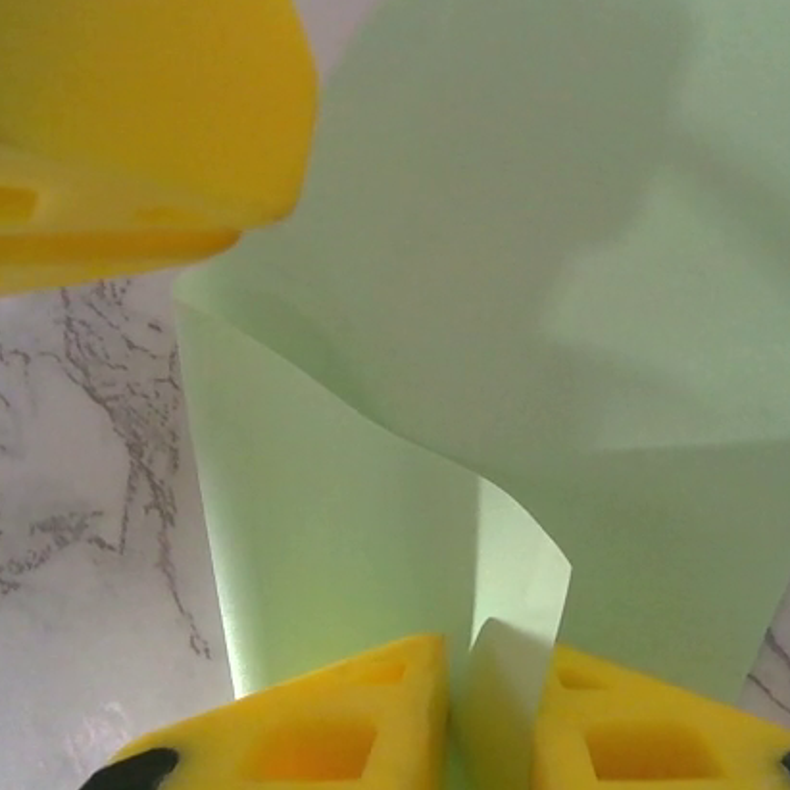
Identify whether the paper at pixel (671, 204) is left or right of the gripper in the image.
Right

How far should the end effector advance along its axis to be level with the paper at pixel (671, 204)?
0.043 metres

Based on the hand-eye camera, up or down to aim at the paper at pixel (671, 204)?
Up

